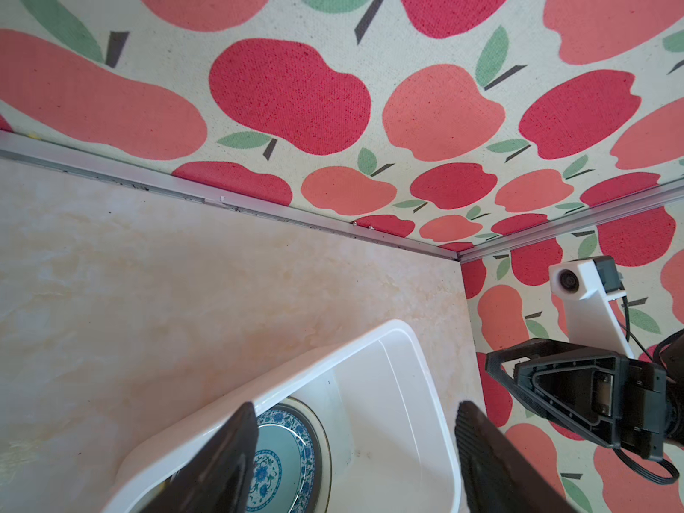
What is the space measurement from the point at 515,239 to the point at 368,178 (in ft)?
1.759

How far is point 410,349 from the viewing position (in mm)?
378

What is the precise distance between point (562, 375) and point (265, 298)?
37.2cm

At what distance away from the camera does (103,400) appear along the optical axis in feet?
1.035

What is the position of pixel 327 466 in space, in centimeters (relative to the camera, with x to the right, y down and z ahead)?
(-1.7, 25.3, 37.7)

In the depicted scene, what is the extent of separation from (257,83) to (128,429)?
1.212ft

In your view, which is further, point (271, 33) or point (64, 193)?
point (64, 193)

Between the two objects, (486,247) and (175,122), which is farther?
(486,247)

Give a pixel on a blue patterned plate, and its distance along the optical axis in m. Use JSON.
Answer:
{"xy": [283, 457], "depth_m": 0.357}

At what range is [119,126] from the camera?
0.345 meters

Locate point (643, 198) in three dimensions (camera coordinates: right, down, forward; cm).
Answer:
(65.5, -11.8, 57.9)

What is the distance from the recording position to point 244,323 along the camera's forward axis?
1.376 feet

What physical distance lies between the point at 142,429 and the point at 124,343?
8.9 cm

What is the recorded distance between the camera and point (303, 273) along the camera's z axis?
50.1 cm

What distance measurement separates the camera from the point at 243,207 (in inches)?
18.94

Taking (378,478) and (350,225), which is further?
(350,225)

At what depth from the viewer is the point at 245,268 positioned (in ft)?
1.447

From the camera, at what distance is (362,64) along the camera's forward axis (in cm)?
29.5
